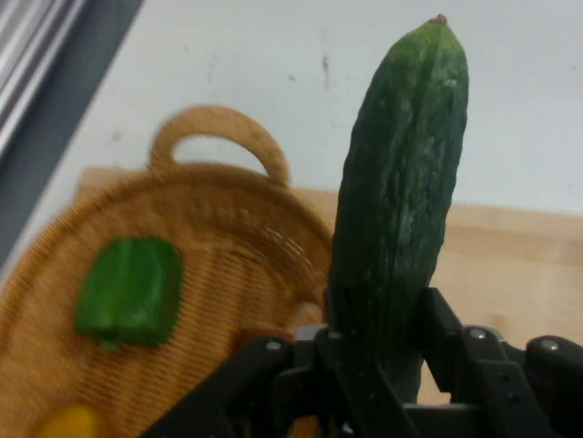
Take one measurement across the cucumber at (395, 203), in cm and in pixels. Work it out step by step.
Real size ~ 3.2 cm
Edges: (339, 193), (446, 213)
Apparent size = sqrt((446 - 339)**2 + (213 - 193)**2) = 109 px
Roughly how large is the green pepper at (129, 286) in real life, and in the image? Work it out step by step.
Real size ~ 7.5 cm
Edges: (124, 342), (134, 237)
Apparent size = sqrt((134 - 124)**2 + (342 - 237)**2) = 105 px
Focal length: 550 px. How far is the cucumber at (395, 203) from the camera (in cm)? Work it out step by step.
Depth = focal length * real size / apparent size = 550 * 3.2 / 109 = 16.1 cm
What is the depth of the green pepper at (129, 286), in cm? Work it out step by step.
Depth = focal length * real size / apparent size = 550 * 7.5 / 105 = 39.3 cm
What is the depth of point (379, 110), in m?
0.153
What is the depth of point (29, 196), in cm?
57.2
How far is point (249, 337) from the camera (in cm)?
37.3
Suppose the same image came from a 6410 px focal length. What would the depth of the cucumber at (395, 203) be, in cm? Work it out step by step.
Depth = focal length * real size / apparent size = 6410 * 3.2 / 109 = 188.2 cm
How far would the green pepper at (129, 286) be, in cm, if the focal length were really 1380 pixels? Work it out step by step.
Depth = focal length * real size / apparent size = 1380 * 7.5 / 105 = 98.6 cm
